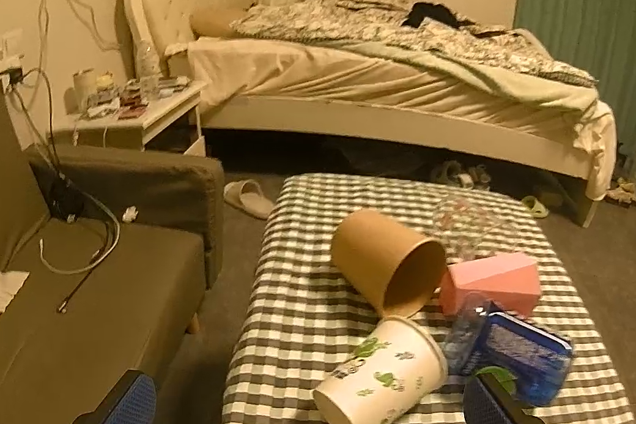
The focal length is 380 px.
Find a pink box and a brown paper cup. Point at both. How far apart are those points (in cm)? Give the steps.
Pink box: at (507, 281), depth ≈ 32.4 cm
Brown paper cup: at (395, 248), depth ≈ 31.1 cm
Difference across the image ≈ 12.0 cm
Depth difference = 32.4 - 31.1 = 1.3 cm
Total distance = √(difference across the image² + depth difference²) = √(12.0² + 1.3²) = 12.1 cm
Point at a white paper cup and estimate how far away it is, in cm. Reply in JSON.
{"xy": [399, 363], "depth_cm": 24.4}
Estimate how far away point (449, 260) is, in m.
0.423
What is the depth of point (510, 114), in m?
1.225
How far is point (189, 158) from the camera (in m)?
0.780
